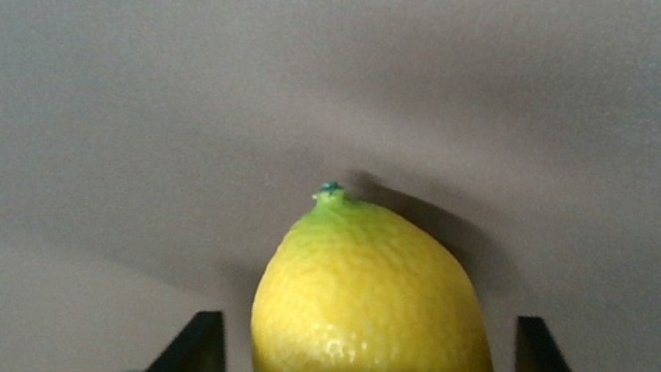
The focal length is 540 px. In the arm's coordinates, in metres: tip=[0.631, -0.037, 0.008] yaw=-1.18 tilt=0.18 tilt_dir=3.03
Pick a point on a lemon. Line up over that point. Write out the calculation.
Lemon: pixel (374, 364)
Where the gripper would land: (375, 324)
Error right in the image ≈ 0.008 m
Error up in the image ≈ 0.028 m (as if seen from straight overhead; perspective puts the point's pixel below the landing spot)
Image right, in the arm's axes = (cos(yaw), sin(yaw)) = (cos(-1.18), sin(-1.18)) = (0.381, -0.925)
Image up, in the arm's axes = (-sin(yaw), cos(yaw)) = (0.925, 0.381)
Move = error right × image right + error up × image up = 0.008 × (0.381, -0.925) + 0.028 × (0.925, 0.381) = (0.029, 0.003) m
Target = tip + move = (0.631, -0.037) + (0.029, 0.003) = (0.660, -0.034) m
Distance to move = √(0.029² + 0.003²) = 0.029 m
Lined up already (within 0.02 m)? 0.029 ≥ 0.02, so no
